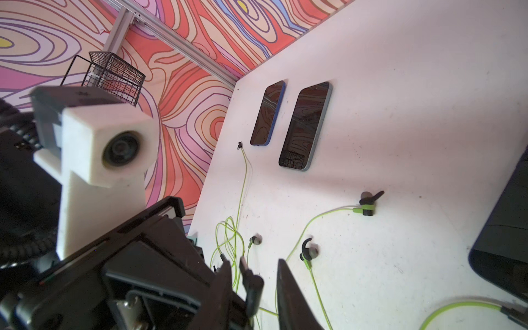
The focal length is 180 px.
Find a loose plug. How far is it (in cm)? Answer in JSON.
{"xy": [240, 146], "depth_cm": 51.3}
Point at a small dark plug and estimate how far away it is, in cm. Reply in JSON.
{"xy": [251, 281], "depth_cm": 9.3}
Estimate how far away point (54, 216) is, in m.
0.139
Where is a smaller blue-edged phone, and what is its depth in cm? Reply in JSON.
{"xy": [268, 112], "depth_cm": 44.3}
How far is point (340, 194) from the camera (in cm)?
24.5
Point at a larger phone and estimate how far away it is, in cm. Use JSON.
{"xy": [306, 126], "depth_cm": 32.8}
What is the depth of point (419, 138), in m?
0.196
